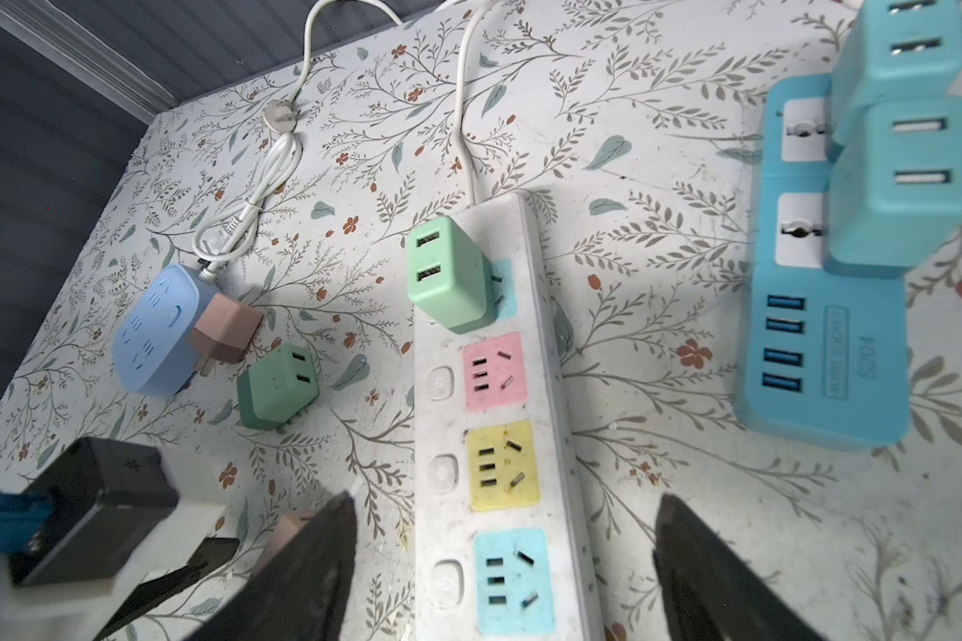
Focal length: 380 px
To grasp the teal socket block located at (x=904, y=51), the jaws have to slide right.
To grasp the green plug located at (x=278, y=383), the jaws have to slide left.
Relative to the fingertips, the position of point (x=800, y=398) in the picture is higher.
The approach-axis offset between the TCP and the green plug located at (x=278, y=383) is 14.7 centimetres.
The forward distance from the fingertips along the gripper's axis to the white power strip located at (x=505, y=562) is 3.6 centimetres.
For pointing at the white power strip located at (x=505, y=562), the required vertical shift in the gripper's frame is down.
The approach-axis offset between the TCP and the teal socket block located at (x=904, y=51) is 8.6 centimetres.
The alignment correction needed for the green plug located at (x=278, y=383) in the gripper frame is 15.1 centimetres to the left and 7.7 centimetres down.
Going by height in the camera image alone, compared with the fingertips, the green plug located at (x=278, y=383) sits higher.
